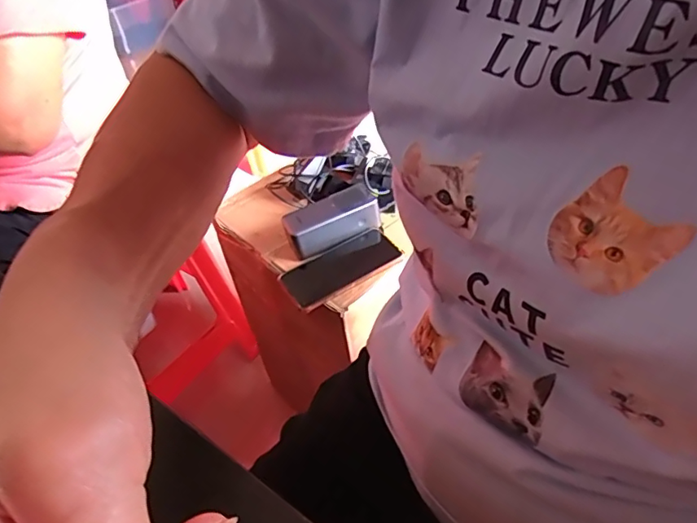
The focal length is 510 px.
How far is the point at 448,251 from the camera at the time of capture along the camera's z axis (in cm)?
25.5

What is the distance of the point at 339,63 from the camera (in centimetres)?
27.6

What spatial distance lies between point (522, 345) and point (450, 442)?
82 mm

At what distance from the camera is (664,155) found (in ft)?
0.616

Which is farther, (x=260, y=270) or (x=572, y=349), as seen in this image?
(x=260, y=270)

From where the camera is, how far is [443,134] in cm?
23.4

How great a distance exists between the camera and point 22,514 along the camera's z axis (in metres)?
0.111

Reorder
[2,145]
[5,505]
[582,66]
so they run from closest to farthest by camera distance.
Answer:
[5,505], [582,66], [2,145]

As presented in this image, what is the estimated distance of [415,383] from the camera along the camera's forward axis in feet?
1.058

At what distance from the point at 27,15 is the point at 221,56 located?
1.496 ft

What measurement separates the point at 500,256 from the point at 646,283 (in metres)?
0.057

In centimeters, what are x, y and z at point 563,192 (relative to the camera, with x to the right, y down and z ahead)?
(8.7, -2.8, 20.7)

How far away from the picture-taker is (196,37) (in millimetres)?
290

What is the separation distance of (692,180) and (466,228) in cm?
8.6

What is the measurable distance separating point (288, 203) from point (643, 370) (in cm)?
65.3

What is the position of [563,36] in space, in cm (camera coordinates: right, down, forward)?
(7.8, -8.2, 18.6)

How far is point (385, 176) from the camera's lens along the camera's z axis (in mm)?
745

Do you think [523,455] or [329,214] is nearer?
[523,455]

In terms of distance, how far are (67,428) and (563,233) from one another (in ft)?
0.595

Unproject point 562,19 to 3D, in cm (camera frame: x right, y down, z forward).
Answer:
(7.8, -8.8, 18.7)

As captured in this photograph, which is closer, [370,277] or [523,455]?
[523,455]

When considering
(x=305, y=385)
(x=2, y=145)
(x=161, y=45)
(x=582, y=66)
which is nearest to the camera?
(x=582, y=66)

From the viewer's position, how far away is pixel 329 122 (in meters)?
0.319
